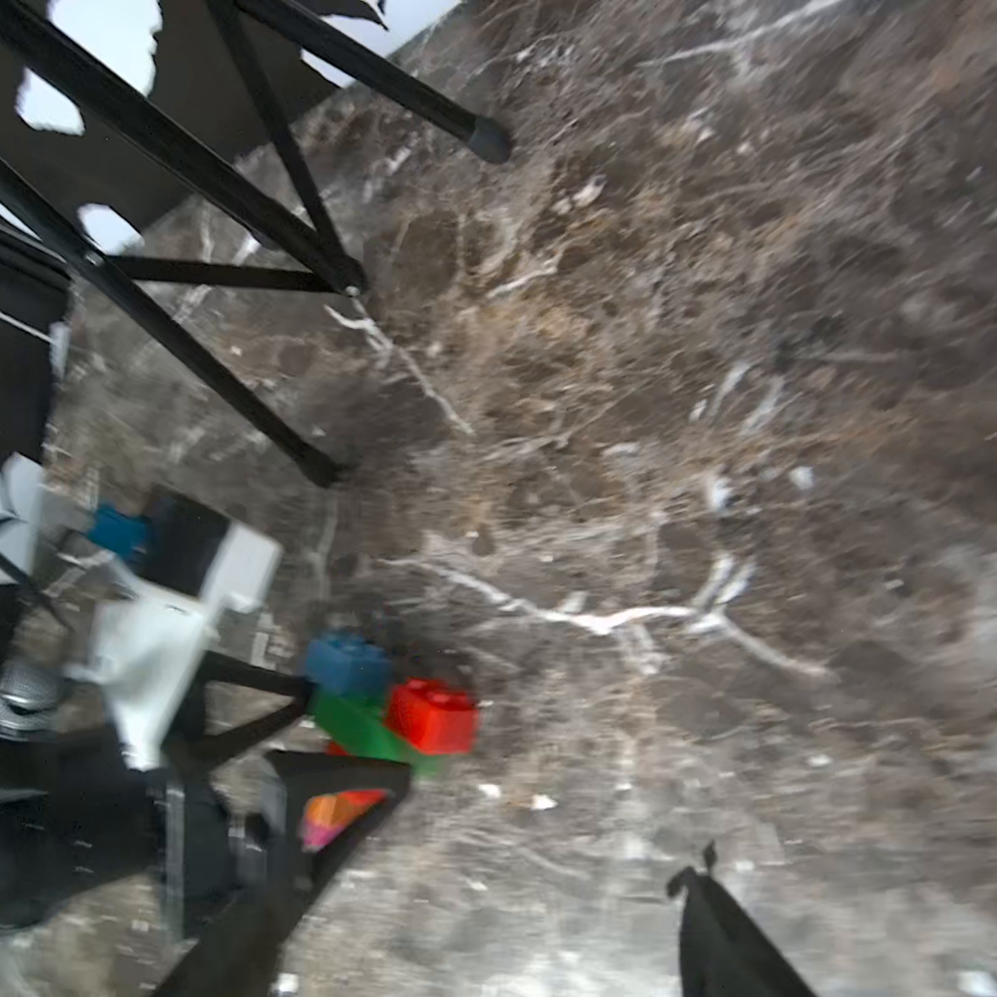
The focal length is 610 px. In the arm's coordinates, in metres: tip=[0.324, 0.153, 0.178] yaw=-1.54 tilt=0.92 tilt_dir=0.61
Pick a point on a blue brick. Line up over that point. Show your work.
Blue brick: at (348, 668)
Going straight down, the gripper lands at: (738, 813)
Gap right in the image ~ -0.176 m
Gap up in the image ~ 0.056 m
Image right, in the arm's axes = (cos(yaw), sin(yaw)) = (cos(-1.54), sin(-1.54)) = (0.031, -1.000)
Image up, in the arm's axes = (-sin(yaw), cos(yaw)) = (1.000, 0.031)
Move = gap right * image right + gap up * image up = -0.176 * (0.031, -1.000) + 0.056 * (1.000, 0.031) = (0.051, 0.178) m
New position = tip + move = (0.324, 0.153) + (0.051, 0.178) = (0.375, 0.331) m
Distance to move = sqrt(0.051**2 + 0.178**2) = 0.185 m
Lined up to begin with (within 0.02 m)? 0.185 >= 0.02, so no
